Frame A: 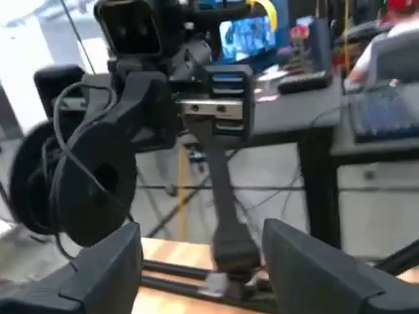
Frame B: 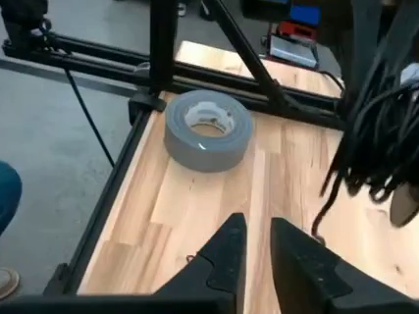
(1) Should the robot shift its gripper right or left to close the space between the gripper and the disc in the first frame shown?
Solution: Left.
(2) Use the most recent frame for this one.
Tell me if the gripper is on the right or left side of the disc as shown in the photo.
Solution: Left.
